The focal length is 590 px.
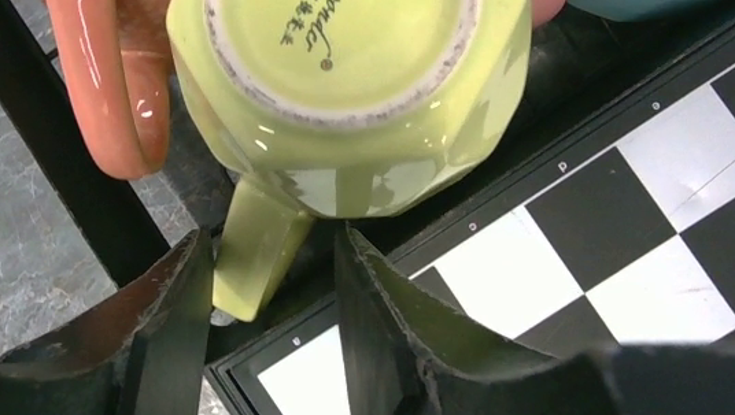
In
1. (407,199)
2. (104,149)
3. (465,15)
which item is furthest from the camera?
(104,149)

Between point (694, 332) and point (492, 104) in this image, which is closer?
point (492, 104)

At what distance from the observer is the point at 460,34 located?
0.323 feet

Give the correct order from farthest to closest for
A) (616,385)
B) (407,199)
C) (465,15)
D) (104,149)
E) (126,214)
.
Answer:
(126,214), (104,149), (407,199), (465,15), (616,385)

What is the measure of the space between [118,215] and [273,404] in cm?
8.4

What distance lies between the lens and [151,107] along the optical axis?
171 millimetres

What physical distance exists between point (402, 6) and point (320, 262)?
129mm

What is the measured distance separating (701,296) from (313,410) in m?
0.132

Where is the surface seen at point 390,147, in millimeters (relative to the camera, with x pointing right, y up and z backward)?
(3, 10, -103)

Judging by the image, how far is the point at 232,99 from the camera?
10.1 centimetres

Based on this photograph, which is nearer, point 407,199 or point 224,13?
point 224,13

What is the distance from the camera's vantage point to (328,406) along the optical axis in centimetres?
20.6

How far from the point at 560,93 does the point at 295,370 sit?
0.137 metres

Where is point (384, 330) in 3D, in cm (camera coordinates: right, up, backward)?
(0.2, -1.7, -8.5)

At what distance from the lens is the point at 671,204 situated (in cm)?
20.8

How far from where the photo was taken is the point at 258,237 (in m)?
0.139

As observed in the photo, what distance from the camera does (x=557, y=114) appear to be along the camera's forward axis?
212 millimetres

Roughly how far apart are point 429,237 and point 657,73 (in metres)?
0.090

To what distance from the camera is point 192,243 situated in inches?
4.94

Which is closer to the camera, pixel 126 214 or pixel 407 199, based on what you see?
pixel 407 199

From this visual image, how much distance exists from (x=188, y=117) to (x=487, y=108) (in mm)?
154

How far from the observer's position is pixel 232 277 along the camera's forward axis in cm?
15.0

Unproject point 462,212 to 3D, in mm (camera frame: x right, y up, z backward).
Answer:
(31, -2, -204)
